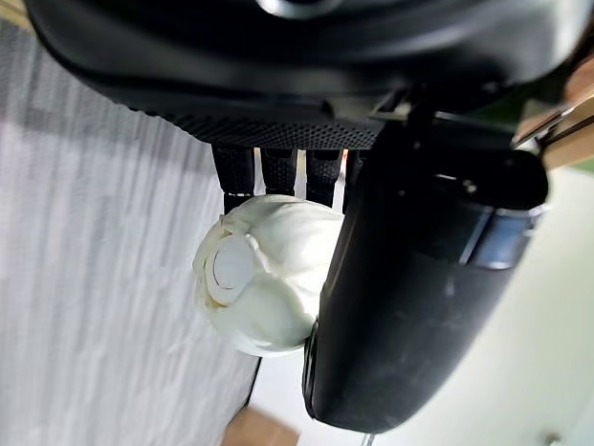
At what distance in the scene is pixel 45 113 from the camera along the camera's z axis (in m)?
0.69

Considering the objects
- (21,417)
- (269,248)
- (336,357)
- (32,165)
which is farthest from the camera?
(21,417)

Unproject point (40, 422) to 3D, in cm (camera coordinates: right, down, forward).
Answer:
(-80.4, 62.6, 90.6)

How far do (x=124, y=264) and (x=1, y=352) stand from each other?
37.8cm

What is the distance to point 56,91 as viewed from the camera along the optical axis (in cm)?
70.0

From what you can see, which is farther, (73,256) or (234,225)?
(73,256)

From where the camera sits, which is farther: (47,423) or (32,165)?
(47,423)

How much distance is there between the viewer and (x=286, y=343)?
3.62 inches

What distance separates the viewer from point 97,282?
957mm

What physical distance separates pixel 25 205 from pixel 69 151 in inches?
6.38

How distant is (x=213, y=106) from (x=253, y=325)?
0.224 ft

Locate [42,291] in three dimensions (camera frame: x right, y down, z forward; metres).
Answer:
(-0.689, 0.187, 0.808)

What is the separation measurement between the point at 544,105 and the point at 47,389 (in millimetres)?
1293

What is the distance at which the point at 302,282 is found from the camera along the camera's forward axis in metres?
0.10

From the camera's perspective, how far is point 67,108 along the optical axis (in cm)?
73.1

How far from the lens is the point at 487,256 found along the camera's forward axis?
48 millimetres

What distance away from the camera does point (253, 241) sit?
0.337 ft

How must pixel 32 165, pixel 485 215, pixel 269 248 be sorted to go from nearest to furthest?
1. pixel 485 215
2. pixel 269 248
3. pixel 32 165

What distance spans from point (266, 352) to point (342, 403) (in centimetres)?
3.6

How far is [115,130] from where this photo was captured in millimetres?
856

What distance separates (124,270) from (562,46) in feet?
3.98

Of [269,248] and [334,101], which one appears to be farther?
[269,248]

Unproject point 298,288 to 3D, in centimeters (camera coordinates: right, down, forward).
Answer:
(0.1, 2.2, 9.4)
